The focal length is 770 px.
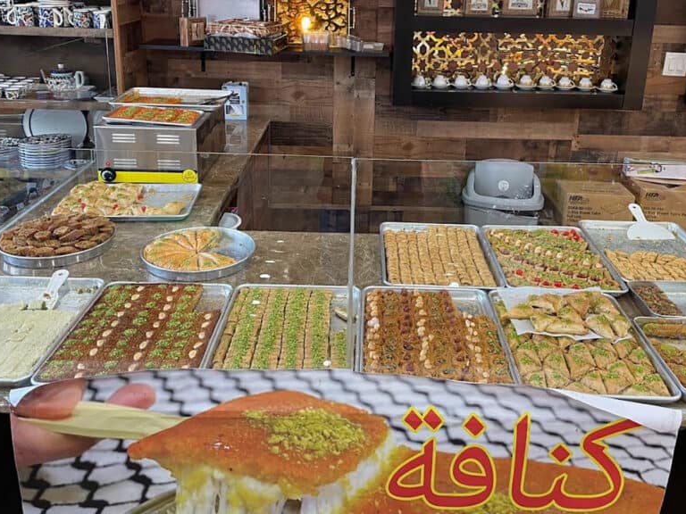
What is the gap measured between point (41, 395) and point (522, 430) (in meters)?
1.20

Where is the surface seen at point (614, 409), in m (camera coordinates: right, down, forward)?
(0.69, 0.39, 1.92)

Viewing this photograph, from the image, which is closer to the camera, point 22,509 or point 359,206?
point 22,509

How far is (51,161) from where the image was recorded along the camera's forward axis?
3.28 meters

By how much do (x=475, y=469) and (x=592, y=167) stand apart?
1.38 m

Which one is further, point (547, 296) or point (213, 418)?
point (547, 296)

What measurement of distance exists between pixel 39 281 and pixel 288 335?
2.76 feet

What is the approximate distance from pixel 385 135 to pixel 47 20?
2148 millimetres

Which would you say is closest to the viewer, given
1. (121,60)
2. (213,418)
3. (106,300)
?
(213,418)

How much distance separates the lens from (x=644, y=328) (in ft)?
7.33

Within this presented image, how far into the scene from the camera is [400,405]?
6.35ft

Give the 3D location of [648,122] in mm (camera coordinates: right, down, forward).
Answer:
(2041, -900, 5059)

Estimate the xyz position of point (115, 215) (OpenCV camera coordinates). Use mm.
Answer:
(-844, -154, 2894)

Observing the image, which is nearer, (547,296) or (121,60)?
(547,296)

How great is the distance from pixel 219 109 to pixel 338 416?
2.41 meters

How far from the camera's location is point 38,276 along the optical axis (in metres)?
2.44

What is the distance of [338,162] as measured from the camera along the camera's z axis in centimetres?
266

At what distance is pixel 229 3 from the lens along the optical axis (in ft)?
15.8

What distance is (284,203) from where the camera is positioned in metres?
2.84

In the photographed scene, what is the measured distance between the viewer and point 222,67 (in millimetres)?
5029

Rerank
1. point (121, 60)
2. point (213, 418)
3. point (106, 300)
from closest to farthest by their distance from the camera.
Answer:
point (213, 418), point (106, 300), point (121, 60)

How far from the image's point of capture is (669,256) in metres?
2.66

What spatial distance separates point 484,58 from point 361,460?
3462 mm
